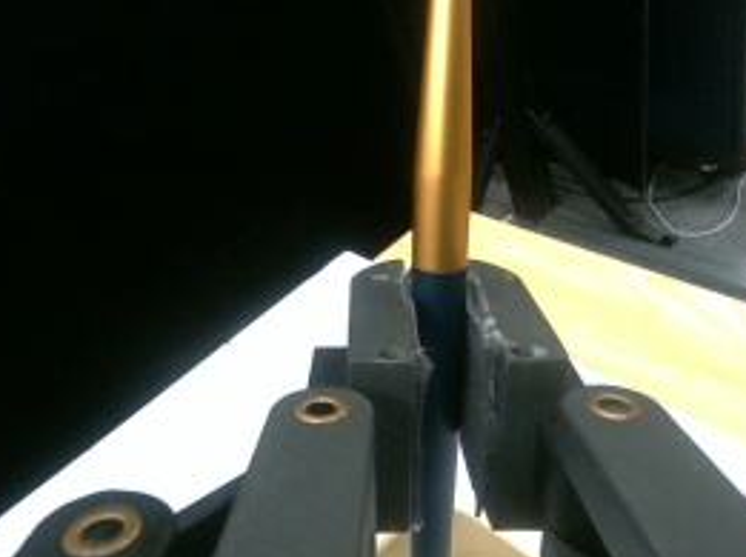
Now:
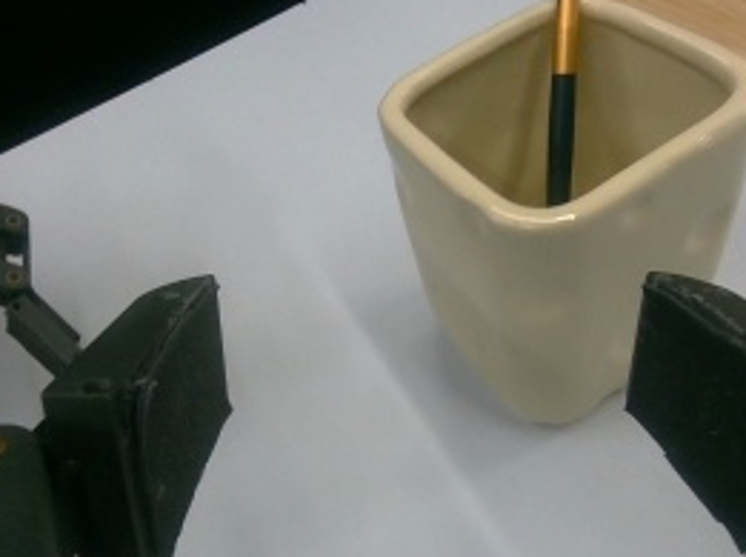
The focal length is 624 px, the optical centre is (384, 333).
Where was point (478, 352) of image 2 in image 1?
out of view
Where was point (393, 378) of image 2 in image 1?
out of view
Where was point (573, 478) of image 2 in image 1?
out of view
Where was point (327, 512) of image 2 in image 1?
out of view
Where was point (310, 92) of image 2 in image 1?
[240, 448]
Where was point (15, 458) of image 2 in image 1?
on the gripper
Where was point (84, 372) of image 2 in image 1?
on the gripper
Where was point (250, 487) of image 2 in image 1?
out of view
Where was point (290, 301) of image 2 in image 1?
out of view
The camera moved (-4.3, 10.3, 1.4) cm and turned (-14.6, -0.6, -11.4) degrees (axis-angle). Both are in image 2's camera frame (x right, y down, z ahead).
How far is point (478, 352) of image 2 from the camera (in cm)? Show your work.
Match in image 1: out of view, so can't triangulate
Estimated depth: about 21.9 cm
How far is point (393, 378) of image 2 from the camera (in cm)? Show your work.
Match in image 1: out of view, so can't triangulate
Estimated depth: about 25.4 cm
